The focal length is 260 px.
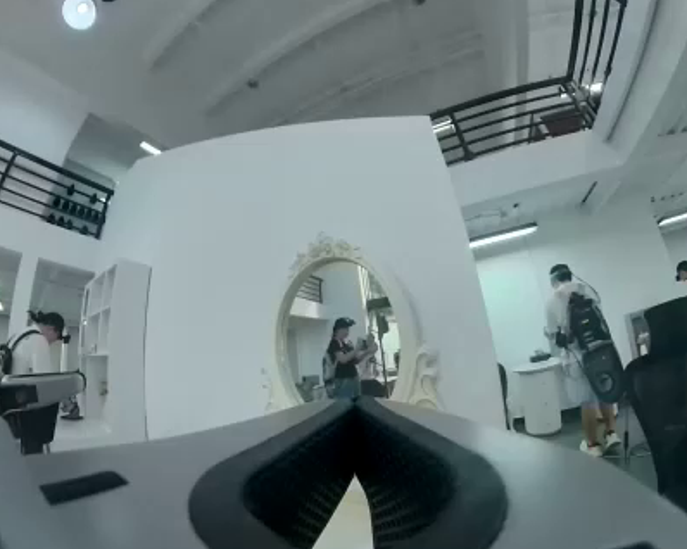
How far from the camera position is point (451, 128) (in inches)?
105.09

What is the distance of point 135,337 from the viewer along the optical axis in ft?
4.837

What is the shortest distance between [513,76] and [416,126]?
14.086ft

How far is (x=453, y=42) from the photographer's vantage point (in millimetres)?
3144

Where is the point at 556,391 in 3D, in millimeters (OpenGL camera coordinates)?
(2299, -1284, -2202)

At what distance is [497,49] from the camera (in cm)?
301.9

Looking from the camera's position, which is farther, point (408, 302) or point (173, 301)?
point (173, 301)

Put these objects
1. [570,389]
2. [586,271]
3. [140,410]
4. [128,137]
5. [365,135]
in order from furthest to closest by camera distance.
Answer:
[128,137]
[586,271]
[570,389]
[140,410]
[365,135]

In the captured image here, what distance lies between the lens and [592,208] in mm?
2520

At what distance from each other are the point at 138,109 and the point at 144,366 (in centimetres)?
483.5

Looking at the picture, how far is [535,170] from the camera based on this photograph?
191.3cm

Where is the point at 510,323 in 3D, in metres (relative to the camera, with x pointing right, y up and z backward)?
(2.108, -0.635, -2.930)

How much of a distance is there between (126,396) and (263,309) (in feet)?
4.178

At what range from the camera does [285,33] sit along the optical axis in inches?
124.49

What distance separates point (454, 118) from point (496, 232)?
1.376m

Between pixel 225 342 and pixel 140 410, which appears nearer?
pixel 225 342

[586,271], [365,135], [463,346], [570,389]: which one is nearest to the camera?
[463,346]

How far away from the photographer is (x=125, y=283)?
149.0 centimetres

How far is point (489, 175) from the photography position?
212.6cm

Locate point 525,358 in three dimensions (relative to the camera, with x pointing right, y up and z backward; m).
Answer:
(2.253, -1.056, -2.753)

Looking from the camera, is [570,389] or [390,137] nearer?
[390,137]

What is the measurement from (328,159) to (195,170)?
1193mm

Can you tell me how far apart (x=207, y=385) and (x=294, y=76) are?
472.1 centimetres
